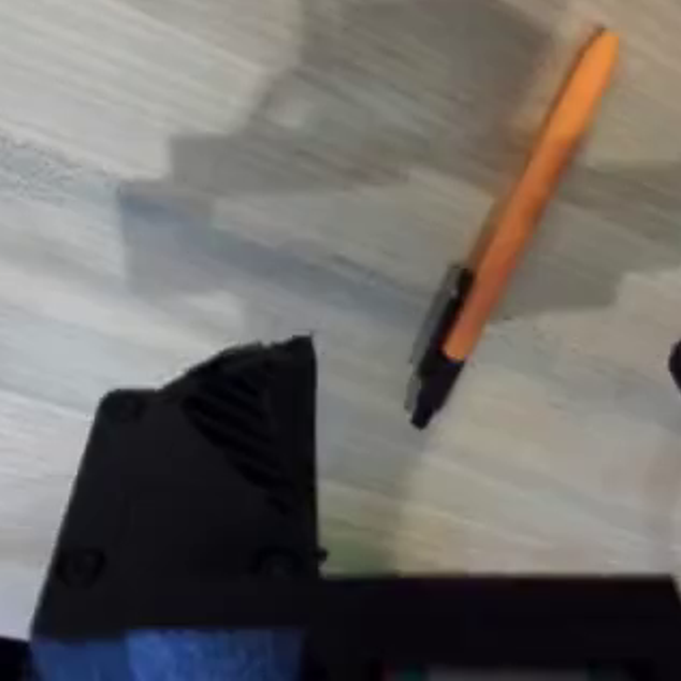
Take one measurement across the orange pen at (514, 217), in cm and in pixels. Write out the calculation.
True size ~ 14.2 cm
Opposite edges: (411, 408), (615, 35)
Size in pixels = sqrt((615 - 411)**2 + (408 - 35)**2) = 425 px
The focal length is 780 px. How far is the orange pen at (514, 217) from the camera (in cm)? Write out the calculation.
Distance from the camera = focal length * true size / size in pixels = 780 * 14.2 / 425 = 26.1 cm
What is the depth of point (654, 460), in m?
0.320
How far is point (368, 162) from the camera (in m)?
0.237
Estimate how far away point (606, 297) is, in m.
0.274
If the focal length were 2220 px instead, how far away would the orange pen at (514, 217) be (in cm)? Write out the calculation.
Distance from the camera = focal length * true size / size in pixels = 2220 * 14.2 / 425 = 74.2 cm
